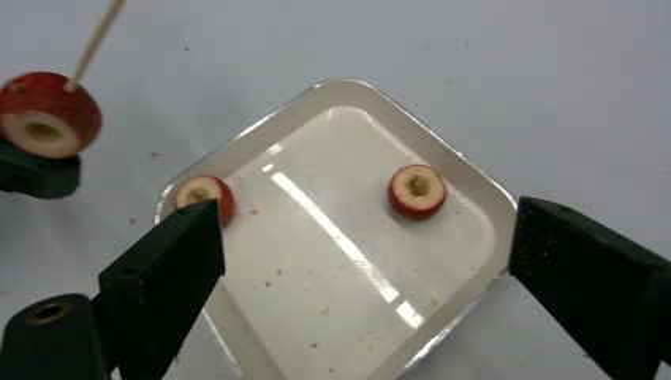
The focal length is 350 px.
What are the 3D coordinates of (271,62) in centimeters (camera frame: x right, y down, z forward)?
(-4.8, -9.6, 25.9)

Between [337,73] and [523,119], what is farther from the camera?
[337,73]

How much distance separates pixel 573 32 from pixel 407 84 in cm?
12.9

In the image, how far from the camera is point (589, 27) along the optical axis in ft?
0.807

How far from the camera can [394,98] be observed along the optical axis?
23.1 cm

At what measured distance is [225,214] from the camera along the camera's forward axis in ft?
0.606

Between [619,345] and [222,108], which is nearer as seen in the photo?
[619,345]

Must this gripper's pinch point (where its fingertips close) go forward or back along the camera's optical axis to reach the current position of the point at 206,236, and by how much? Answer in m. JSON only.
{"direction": "back", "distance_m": 0.029}

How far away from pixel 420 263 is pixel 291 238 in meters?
0.068

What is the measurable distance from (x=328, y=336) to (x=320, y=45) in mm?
207

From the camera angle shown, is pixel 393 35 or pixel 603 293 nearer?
pixel 603 293

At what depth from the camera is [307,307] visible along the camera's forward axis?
0.168m

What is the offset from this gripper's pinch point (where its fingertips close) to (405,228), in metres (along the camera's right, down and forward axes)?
(0.029, 0.014, 0.071)

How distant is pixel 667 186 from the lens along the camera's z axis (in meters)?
0.185

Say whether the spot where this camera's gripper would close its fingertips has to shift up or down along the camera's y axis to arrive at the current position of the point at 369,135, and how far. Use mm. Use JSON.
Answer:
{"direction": "up", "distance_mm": 40}

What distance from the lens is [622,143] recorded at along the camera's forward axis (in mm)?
199

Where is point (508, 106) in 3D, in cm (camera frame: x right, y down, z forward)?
(11.1, -5.3, 21.9)

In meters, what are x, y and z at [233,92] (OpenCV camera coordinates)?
(-0.073, -0.070, 0.247)

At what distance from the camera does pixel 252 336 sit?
0.165m

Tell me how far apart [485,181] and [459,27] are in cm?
14.5

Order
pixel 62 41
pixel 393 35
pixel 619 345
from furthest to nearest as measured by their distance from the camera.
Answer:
pixel 62 41, pixel 393 35, pixel 619 345

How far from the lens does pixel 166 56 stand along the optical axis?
0.273m

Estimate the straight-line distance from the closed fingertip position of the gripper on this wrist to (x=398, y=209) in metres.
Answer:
0.068

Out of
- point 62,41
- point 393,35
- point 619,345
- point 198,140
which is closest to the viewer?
point 619,345

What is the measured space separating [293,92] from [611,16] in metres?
0.238

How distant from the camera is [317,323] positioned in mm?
165

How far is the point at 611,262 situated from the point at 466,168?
0.120m
